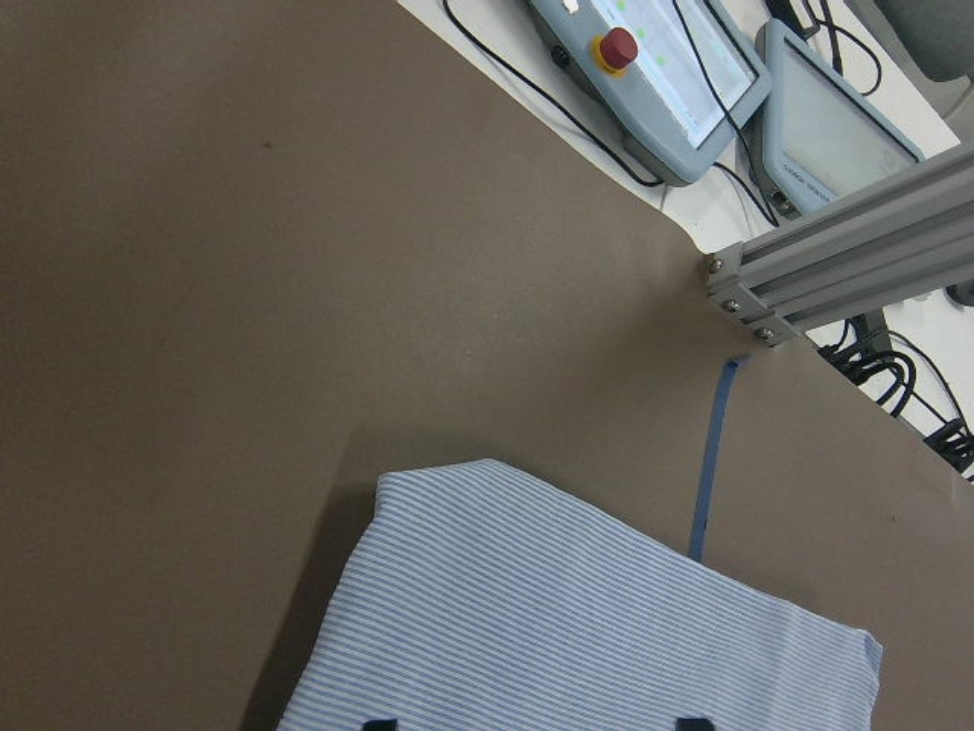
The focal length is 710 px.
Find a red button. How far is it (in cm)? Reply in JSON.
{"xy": [617, 49], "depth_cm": 54.1}
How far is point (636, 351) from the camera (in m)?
0.383
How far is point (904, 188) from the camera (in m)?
0.337
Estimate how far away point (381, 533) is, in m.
0.269
